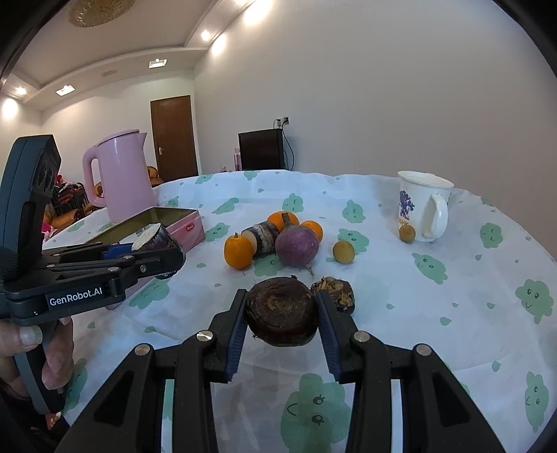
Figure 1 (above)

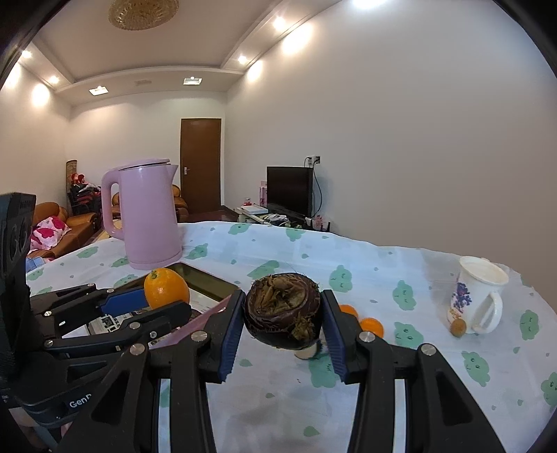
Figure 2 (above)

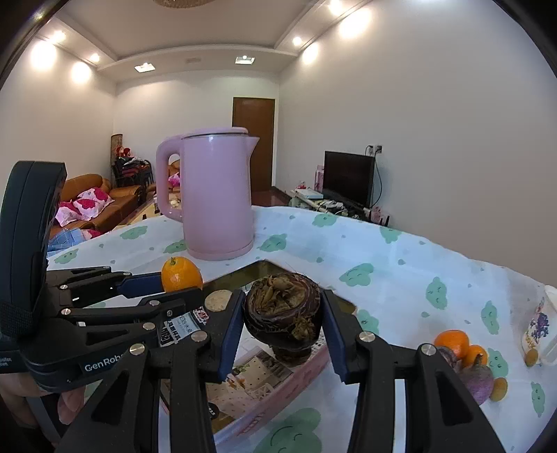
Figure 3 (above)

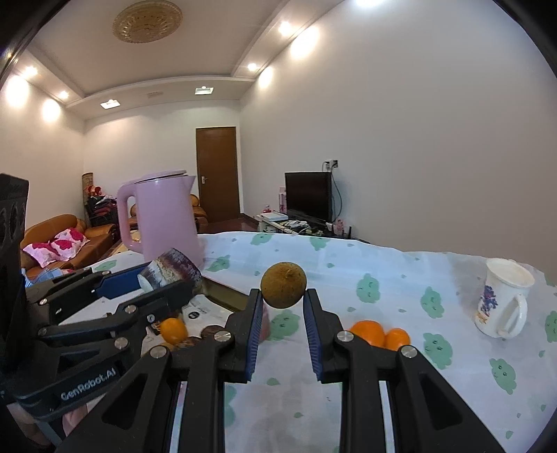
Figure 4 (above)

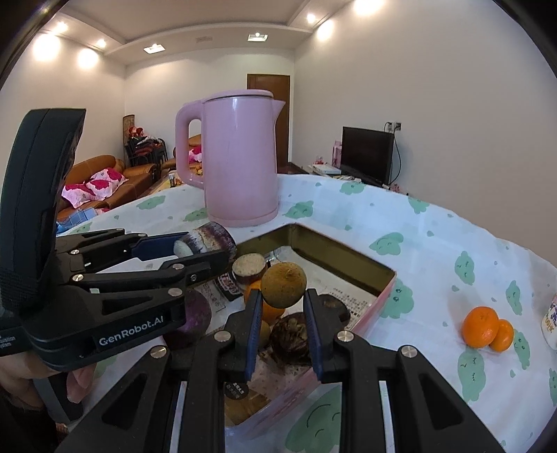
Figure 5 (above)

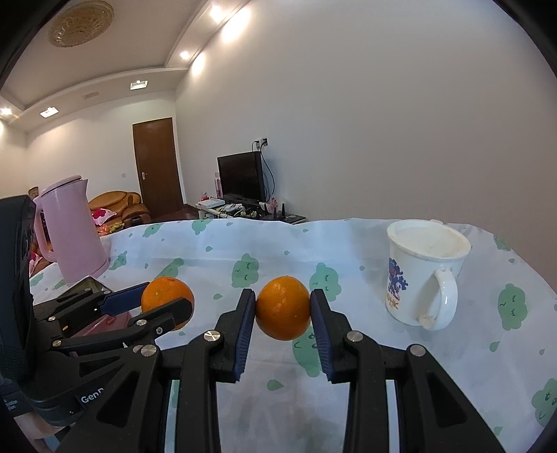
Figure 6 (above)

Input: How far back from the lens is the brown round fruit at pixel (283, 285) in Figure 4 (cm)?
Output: 11.3
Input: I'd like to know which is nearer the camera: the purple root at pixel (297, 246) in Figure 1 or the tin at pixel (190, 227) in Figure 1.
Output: purple root
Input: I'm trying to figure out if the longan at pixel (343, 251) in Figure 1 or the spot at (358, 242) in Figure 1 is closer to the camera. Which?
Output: longan at pixel (343, 251) in Figure 1
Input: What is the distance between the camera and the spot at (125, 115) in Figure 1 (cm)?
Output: 282.1
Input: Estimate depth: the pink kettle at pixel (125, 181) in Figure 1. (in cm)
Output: 39.0
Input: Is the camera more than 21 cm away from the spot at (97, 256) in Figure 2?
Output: Yes.
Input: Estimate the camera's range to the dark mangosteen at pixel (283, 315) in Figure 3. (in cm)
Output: 9.6
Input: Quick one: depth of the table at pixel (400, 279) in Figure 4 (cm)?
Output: 33.3
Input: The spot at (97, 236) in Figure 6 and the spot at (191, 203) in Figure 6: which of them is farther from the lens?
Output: spot at (191, 203) in Figure 6
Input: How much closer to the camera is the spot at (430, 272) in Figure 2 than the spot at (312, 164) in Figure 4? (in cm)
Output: 178.3
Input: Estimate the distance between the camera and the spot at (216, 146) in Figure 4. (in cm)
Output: 404.8
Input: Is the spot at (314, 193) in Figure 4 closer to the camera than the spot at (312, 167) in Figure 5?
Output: Yes.
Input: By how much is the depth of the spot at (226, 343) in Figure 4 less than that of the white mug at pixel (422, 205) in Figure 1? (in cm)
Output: 18.7
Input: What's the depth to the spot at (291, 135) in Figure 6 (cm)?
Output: 148.8
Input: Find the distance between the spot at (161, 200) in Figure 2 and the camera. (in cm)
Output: 38.8
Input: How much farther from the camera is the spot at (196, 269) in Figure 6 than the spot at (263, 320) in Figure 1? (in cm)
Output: 24.4
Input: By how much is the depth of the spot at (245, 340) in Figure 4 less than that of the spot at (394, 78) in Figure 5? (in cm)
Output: 118.0
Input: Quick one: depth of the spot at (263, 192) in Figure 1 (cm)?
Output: 46.2
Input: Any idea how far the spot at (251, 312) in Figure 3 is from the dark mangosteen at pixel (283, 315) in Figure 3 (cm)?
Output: 1.6
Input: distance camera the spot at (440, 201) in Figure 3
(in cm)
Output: 109.6
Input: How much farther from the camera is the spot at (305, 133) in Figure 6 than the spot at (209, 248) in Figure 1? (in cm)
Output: 108.8
